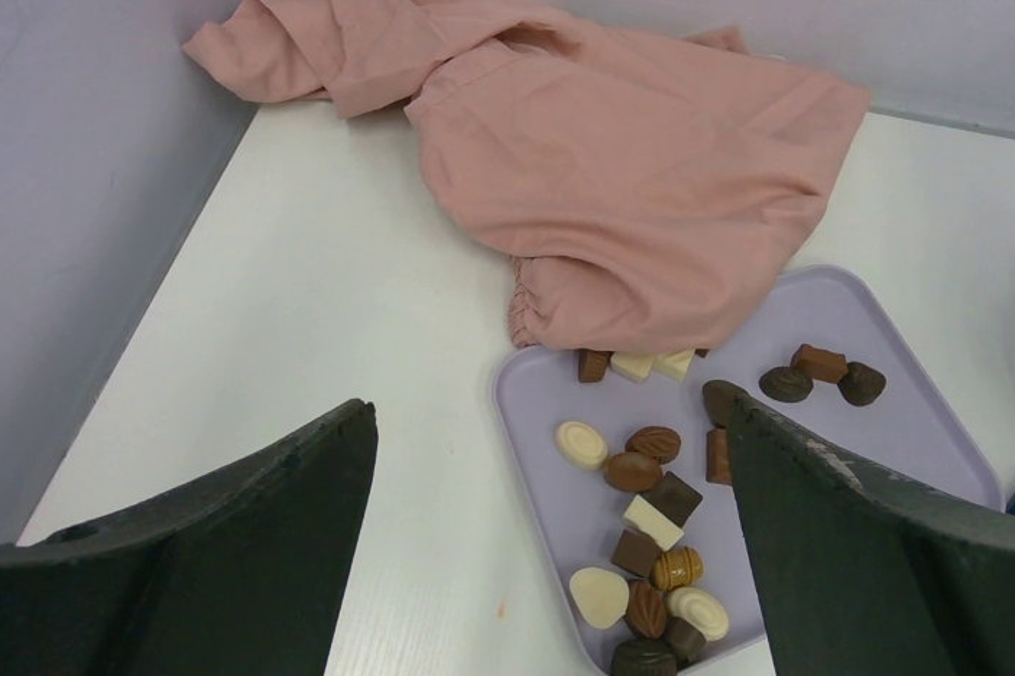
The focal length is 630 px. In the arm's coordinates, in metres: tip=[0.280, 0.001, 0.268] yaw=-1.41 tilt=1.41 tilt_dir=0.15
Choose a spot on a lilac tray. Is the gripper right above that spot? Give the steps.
Lilac tray: at (821, 311)
Going straight down, the gripper lands at: (519, 581)
Error right in the image ≈ 0.229 m
Error up in the image ≈ 0.197 m
Image right, in the arm's axes = (cos(yaw), sin(yaw)) = (cos(-1.41), sin(-1.41)) = (0.160, -0.987)
Image up, in the arm's axes = (-sin(yaw), cos(yaw)) = (0.987, 0.160)
Move = error right · image right + error up · image up = 0.229 · (0.160, -0.987) + 0.197 · (0.987, 0.160) = (0.231, -0.195) m
Target = tip + move = (0.280, 0.001) + (0.231, -0.195) = (0.511, -0.194) m
Distance to move = √(0.231² + (-0.195)²) = 0.302 m
Lined up (within 0.02 m)? 0.302 ≥ 0.02, so no
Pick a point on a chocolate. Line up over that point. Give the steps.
Chocolate: at (784, 383)
Going straight down, the gripper lands at: (519, 581)
Error right in the image ≈ 0.182 m
Error up in the image ≈ 0.129 m
Image right, in the arm's axes = (cos(yaw), sin(yaw)) = (cos(-1.41), sin(-1.41)) = (0.160, -0.987)
Image up, in the arm's axes = (-sin(yaw), cos(yaw)) = (0.987, 0.160)
Move = error right · image right + error up · image up = 0.182 · (0.160, -0.987) + 0.129 · (0.987, 0.160) = (0.156, -0.159) m
Target = tip + move = (0.280, 0.001) + (0.156, -0.159) = (0.436, -0.158) m
Distance to move = √(0.156² + (-0.159)²) = 0.223 m
Already lined up (within 0.02 m)? 0.223 ≥ 0.02, so no
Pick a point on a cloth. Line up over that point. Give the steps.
Cloth: at (635, 149)
Going straight down, the gripper lands at: (519, 581)
Error right in the image ≈ 0.080 m
Error up in the image ≈ 0.305 m
Image right, in the arm's axes = (cos(yaw), sin(yaw)) = (cos(-1.41), sin(-1.41)) = (0.160, -0.987)
Image up, in the arm's axes = (-sin(yaw), cos(yaw)) = (0.987, 0.160)
Move = error right · image right + error up · image up = 0.080 · (0.160, -0.987) + 0.305 · (0.987, 0.160) = (0.314, -0.030) m
Target = tip + move = (0.280, 0.001) + (0.314, -0.030) = (0.594, -0.029) m
Distance to move = √(0.314² + (-0.030)²) = 0.315 m
Already lined up (within 0.02 m)? 0.315 ≥ 0.02, so no
